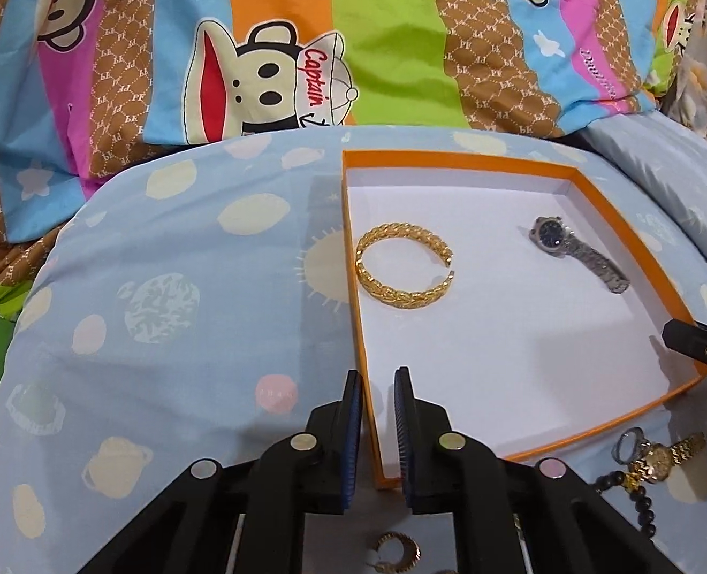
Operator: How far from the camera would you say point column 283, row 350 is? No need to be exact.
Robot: approx. 15 centimeters
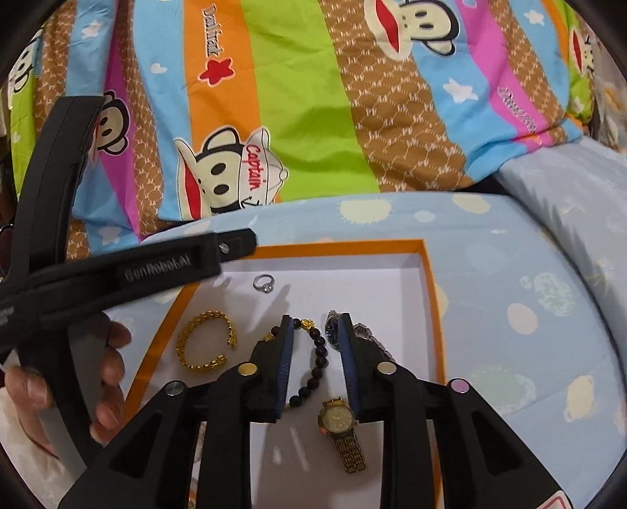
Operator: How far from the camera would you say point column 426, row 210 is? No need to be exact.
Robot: approx. 26 centimeters
